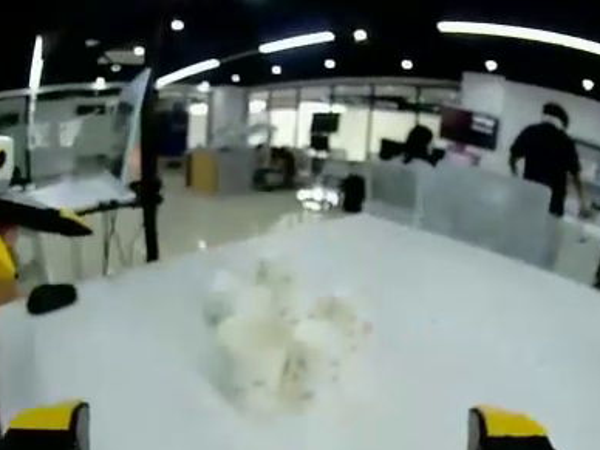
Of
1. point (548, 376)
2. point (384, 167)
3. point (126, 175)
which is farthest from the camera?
point (384, 167)

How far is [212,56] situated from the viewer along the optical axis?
4892 millimetres

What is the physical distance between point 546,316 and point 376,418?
1.650ft

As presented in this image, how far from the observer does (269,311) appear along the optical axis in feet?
1.28

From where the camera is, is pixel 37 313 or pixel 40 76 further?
pixel 40 76

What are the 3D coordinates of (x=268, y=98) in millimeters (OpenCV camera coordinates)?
(-510, -2207, 5385)

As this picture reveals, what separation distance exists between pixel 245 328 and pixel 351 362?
146 millimetres

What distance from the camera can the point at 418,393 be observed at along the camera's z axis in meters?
0.33

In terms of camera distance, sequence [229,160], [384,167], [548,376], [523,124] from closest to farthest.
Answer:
[548,376] → [384,167] → [523,124] → [229,160]

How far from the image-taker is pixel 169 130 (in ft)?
16.45

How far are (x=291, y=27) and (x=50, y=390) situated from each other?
4.74 meters

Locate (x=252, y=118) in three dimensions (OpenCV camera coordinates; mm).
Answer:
(-771, -1835, 5376)

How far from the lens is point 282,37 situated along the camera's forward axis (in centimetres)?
432.6

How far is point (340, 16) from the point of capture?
3582 mm

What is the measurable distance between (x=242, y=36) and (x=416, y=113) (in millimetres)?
2928

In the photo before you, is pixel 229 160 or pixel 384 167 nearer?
pixel 384 167

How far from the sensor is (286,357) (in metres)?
0.30

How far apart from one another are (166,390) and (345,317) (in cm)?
22.1

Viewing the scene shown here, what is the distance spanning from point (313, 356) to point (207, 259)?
0.45 meters

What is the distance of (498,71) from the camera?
12.519 ft

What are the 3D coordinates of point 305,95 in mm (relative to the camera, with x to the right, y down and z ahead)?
(119, -2207, 5276)

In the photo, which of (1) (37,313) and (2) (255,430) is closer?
(2) (255,430)

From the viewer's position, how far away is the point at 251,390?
32.0 cm
